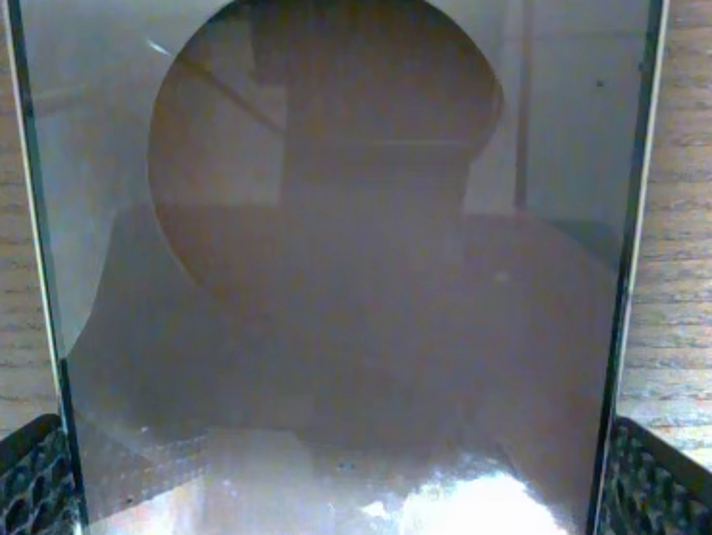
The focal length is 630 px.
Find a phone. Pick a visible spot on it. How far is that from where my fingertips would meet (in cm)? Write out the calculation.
Where the fingertips would meet: at (333, 455), depth ≈ 9.5 cm
Phone: at (337, 70), depth ≈ 8.0 cm
Ahead = object depth - fingertip depth = 8.0 - 9.5 = -1.5 cm
Right of the fingertips ≈ 0.1 cm
Down from the fingertips ≈ -5.5 cm
Straight-line distance = sqrt(ahead^2 + right^2 + down^2) = sqrt((-1.5)^2 + 0.1^2 + (-5.5)^2) = 5.7 cm
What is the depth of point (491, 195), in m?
0.085
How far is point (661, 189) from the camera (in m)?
0.087
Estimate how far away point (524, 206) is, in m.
0.086
